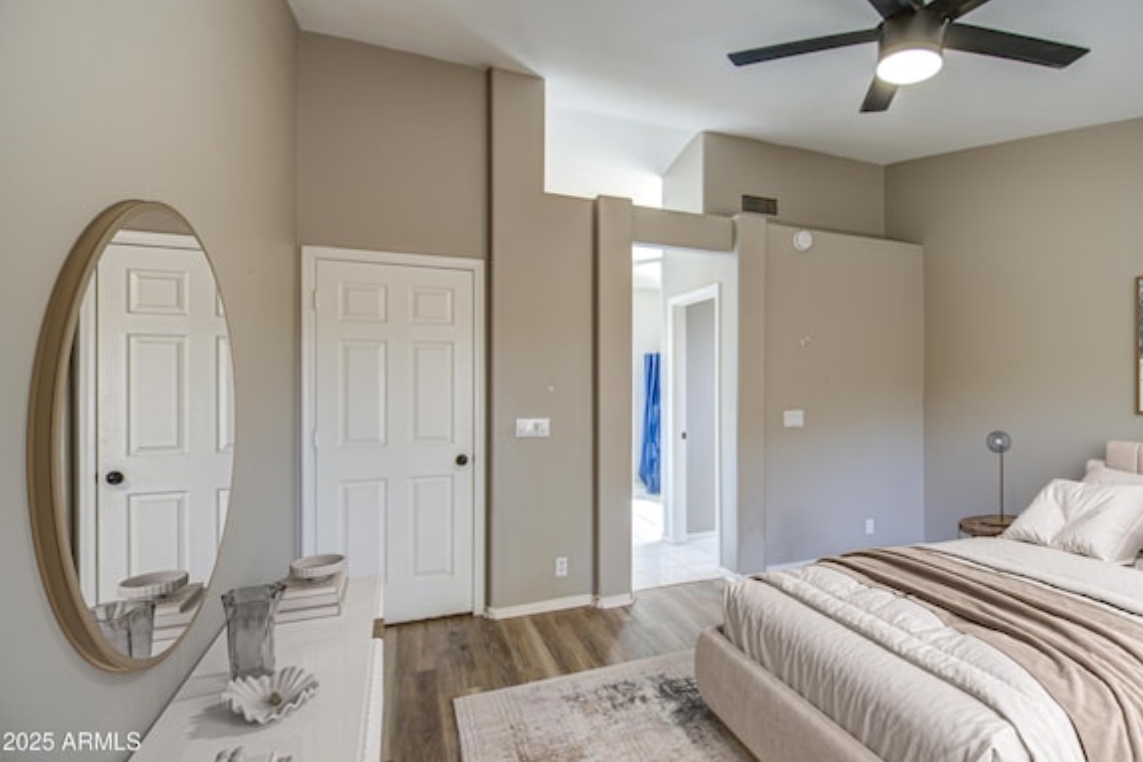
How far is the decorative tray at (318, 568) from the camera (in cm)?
214.6
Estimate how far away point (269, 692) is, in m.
1.43
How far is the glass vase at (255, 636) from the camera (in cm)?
149.2
